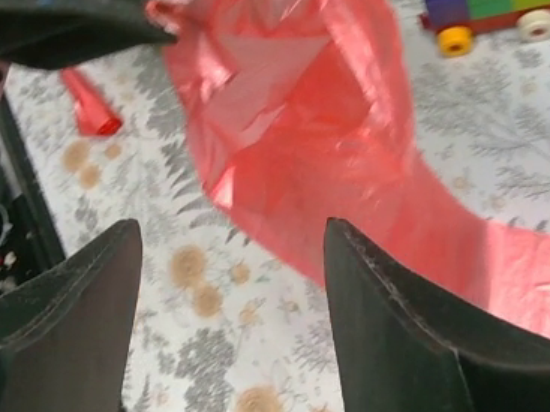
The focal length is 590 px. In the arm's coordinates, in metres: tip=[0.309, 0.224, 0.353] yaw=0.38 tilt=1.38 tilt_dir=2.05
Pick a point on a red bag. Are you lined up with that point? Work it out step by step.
Red bag: pixel (285, 62)
Going straight down, the gripper lands at: (448, 381)
Offset right in the image ≈ 0.010 m, after correcting for the viewing angle (in raw pixels, the point is left of the landing spot)
Offset up in the image ≈ 0.060 m
Image right, in the arm's axes = (cos(yaw), sin(yaw)) = (cos(0.38), sin(0.38)) = (0.929, 0.371)
Image up, in the arm's axes = (-sin(yaw), cos(yaw)) = (-0.371, 0.929)
Move = offset right × image right + offset up × image up = 0.010 × (0.929, 0.371) + 0.060 × (-0.371, 0.929) = (-0.013, 0.059) m
New position = tip + move = (0.309, 0.224) + (-0.013, 0.059) = (0.296, 0.283) m
Distance to move = √((-0.013)² + 0.059²) = 0.060 m
Lined up (within 0.02 m)? 0.060 ≥ 0.02, so no
